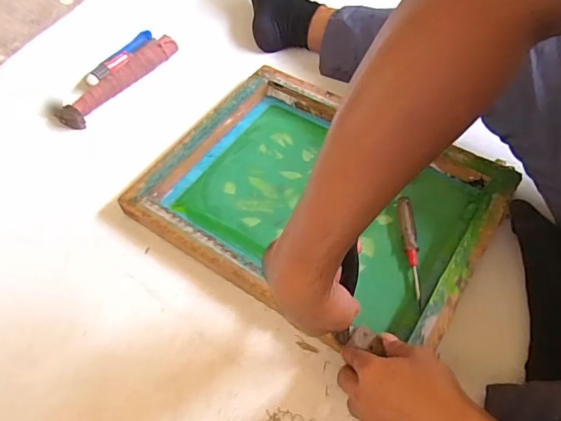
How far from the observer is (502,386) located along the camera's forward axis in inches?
18.55

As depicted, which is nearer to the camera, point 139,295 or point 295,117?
point 139,295

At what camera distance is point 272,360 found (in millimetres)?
522

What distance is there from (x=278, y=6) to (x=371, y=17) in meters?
0.194

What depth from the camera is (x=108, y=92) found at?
2.505 feet

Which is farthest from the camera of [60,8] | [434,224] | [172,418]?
[60,8]

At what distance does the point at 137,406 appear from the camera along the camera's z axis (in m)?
0.491

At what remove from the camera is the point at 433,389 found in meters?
0.377

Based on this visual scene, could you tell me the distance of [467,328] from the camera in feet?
1.765

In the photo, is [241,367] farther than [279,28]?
No

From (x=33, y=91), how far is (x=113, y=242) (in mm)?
340

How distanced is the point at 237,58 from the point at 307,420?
2.080 ft

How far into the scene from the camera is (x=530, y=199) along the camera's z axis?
24.42 inches

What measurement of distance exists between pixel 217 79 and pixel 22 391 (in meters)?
0.582

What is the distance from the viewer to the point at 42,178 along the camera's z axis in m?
0.688

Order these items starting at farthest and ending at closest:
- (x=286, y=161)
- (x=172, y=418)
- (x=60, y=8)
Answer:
(x=60, y=8) > (x=286, y=161) > (x=172, y=418)

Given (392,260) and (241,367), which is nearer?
(241,367)

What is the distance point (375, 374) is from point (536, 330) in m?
0.282

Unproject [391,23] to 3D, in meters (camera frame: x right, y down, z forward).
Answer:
(0.070, -0.118, 0.279)

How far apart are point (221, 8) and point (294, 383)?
74.9 centimetres

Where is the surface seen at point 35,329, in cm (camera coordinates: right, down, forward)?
(-30.3, 14.7, 54.7)

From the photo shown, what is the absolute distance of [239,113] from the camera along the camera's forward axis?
2.399ft

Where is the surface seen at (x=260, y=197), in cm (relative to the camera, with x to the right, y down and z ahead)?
(-3.0, -1.9, 65.7)
